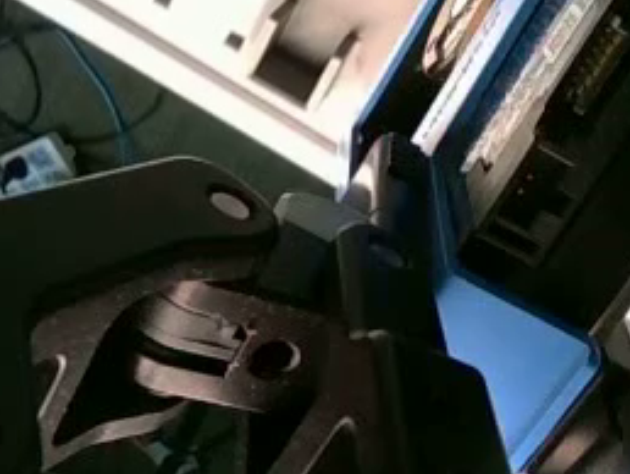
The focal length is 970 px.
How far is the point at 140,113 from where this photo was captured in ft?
4.71

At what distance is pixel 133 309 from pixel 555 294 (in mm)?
62

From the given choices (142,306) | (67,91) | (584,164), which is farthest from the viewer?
(67,91)

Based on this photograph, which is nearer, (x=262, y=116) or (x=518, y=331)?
(x=518, y=331)

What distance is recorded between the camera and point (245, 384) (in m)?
0.11

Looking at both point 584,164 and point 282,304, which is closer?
point 282,304

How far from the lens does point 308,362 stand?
116 millimetres

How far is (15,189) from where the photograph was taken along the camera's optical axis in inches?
59.07

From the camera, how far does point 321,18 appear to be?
470 mm

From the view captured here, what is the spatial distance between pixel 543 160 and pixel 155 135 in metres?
1.35

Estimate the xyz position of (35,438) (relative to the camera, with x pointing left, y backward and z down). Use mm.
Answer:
(21, -74, 15)

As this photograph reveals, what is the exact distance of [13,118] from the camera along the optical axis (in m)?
1.47

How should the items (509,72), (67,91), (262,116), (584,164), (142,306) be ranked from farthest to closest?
(67,91), (262,116), (509,72), (584,164), (142,306)

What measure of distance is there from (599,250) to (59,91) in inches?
54.56

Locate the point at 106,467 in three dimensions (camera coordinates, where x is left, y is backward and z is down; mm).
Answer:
(369, -1721, 411)

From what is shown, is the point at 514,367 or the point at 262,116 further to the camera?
the point at 262,116

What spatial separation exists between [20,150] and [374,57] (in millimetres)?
1108

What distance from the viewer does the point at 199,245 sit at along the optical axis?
0.343 feet

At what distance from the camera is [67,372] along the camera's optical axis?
9.6 centimetres

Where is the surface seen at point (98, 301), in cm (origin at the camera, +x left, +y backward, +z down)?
(2.1, -9.4, 0.6)

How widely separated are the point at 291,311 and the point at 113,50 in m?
0.42

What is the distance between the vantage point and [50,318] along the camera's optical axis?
0.287 feet

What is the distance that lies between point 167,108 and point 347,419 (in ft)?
4.47
